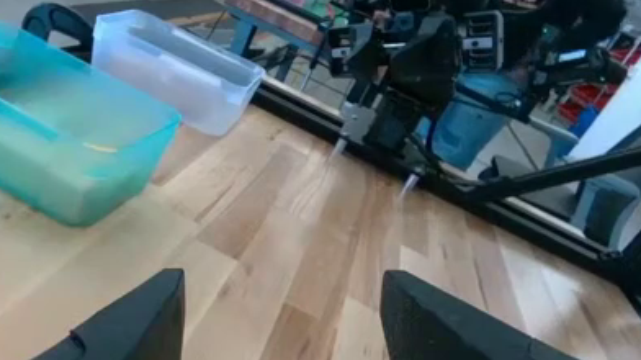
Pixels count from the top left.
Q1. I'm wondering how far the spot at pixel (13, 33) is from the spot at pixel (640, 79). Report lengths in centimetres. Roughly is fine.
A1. Best guess: 398 cm.

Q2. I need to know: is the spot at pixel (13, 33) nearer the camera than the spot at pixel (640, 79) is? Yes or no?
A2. yes

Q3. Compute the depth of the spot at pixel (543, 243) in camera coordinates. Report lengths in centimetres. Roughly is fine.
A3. About 76 cm from the camera.

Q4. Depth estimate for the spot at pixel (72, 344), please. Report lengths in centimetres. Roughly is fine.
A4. 7 cm.

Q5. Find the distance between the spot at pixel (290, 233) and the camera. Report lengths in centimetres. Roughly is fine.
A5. Looks like 48 cm.

